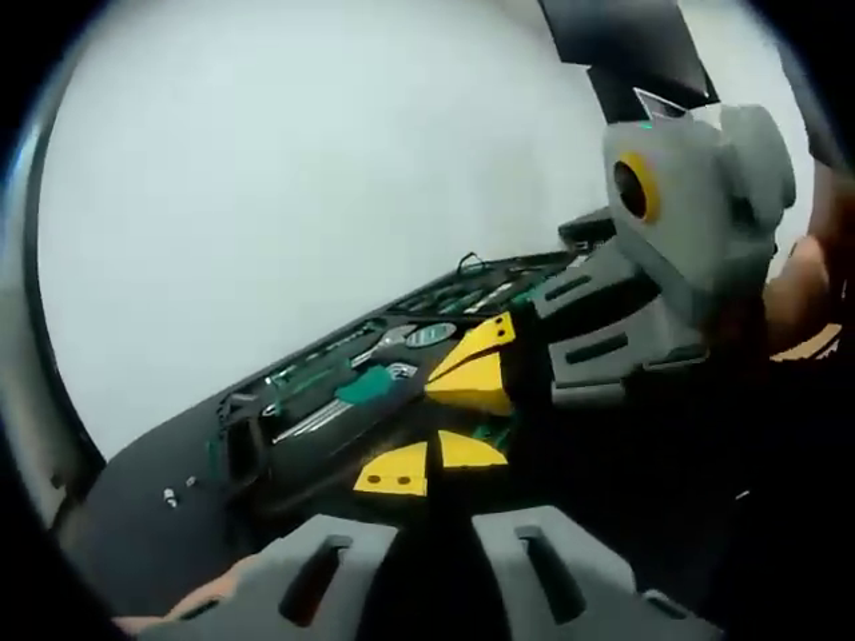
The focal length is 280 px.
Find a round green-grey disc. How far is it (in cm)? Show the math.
Pixel: (432, 335)
Edges: (404, 343), (455, 326)
Span in the image = √((455 − 404)² + (343 − 326)²) = 54 px
Real span ≈ 5.5 cm
Depth = focal length × real span / span in the image = 280 × 5.5 / 54 = 28.5 cm
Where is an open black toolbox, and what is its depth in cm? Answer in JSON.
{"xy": [287, 461], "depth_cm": 14.9}
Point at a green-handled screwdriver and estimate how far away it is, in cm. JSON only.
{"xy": [358, 387], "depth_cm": 23.0}
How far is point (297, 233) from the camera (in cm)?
56.7
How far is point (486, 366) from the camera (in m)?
0.123
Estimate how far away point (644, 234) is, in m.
0.080
